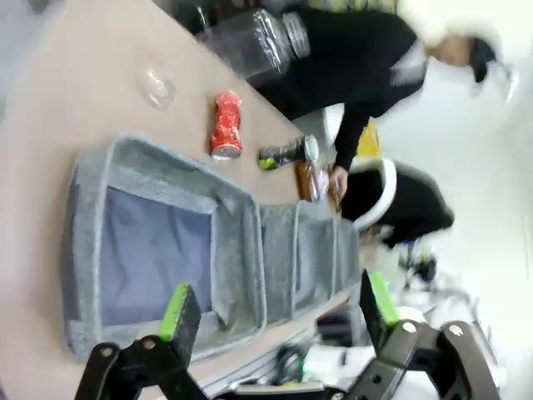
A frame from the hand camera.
Input: What's the red can at (x=226, y=125)'s width?
Output: Approximately 1.9 in
Input: Order the Pepsi can at (x=288, y=153) and the red can at (x=226, y=125) by distance to the camera: which is closest?
Output: The red can
Input: What's the straight distance from the Pepsi can at (x=288, y=153) over to the red can at (x=226, y=125)?
Output: Approximately 6.9 in
